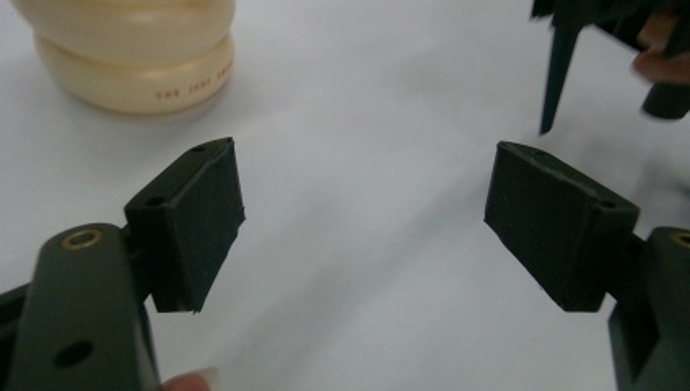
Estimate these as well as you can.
What depth would a depth sensor at the camera report for the spot at <607, 132>?
It's 12.9 inches away.
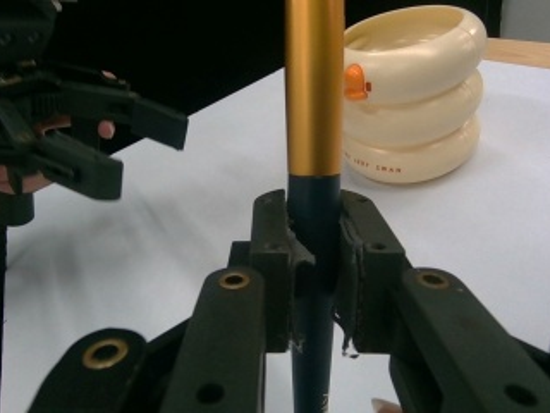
What depth would a depth sensor at the camera report for the spot at <315, 18>?
It's 2.8 inches away.
